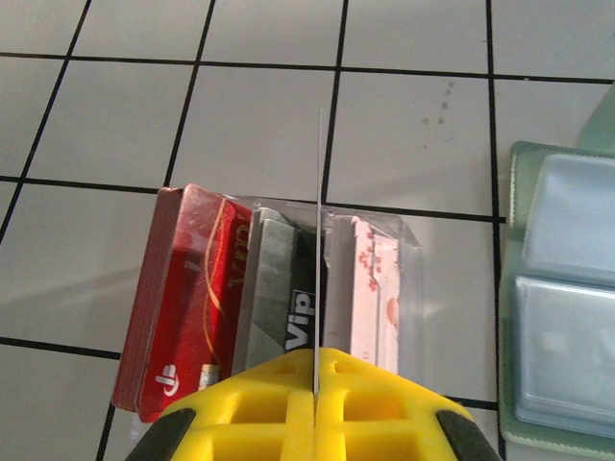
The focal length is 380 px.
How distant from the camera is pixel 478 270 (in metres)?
0.209

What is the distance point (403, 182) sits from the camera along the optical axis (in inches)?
9.00

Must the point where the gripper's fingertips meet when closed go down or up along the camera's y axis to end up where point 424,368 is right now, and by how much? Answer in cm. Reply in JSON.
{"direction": "down", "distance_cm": 3.6}

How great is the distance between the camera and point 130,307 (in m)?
0.218

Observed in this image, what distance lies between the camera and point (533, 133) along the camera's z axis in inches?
9.13

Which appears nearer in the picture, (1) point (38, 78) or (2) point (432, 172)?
(2) point (432, 172)

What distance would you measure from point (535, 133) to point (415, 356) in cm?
15.5

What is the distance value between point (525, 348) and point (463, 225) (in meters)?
0.071

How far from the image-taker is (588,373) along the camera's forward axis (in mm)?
180

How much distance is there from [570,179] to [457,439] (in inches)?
7.82

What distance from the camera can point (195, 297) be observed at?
0.150m

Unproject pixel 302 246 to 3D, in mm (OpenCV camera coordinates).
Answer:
(-2, 6, 174)

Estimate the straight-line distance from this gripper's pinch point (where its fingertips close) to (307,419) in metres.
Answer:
0.032

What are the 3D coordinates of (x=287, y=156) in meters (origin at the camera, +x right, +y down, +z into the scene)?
(-0.011, -0.048, 0.240)

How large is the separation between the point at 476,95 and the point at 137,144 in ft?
0.733

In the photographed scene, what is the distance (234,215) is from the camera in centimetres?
16.9

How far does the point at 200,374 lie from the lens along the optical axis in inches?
5.75

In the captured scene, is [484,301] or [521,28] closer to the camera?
[484,301]

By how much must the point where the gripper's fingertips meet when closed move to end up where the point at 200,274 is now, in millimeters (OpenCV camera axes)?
(-44, -17, 59)

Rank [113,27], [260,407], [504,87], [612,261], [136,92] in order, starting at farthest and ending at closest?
[113,27] > [136,92] > [504,87] > [612,261] > [260,407]

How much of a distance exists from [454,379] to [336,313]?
84 millimetres

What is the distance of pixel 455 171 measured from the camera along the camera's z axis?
0.228m

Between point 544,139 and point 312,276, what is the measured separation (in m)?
0.171

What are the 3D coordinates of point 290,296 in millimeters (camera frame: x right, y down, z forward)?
(-7, 28, 165)

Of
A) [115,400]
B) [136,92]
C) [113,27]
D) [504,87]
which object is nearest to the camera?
[115,400]

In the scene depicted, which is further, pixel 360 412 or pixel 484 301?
pixel 484 301

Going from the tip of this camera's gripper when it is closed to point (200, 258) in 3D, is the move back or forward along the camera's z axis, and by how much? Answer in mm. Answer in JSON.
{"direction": "forward", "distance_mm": 60}
